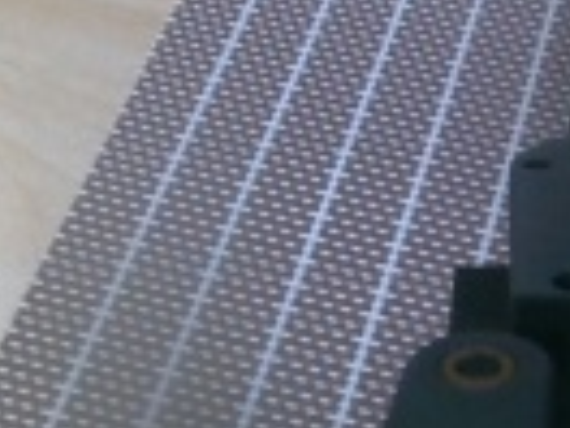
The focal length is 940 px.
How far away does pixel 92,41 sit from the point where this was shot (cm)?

I'd say 17.1 centimeters.

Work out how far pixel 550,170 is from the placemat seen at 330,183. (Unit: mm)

Around 58 millimeters.

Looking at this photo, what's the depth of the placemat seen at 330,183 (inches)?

The placemat seen at 330,183 sits about 5.8 inches away.

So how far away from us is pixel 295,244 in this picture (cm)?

Approximately 14.5 centimeters.

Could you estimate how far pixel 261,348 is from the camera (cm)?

It's 13.9 centimeters away.

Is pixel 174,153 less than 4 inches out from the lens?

No

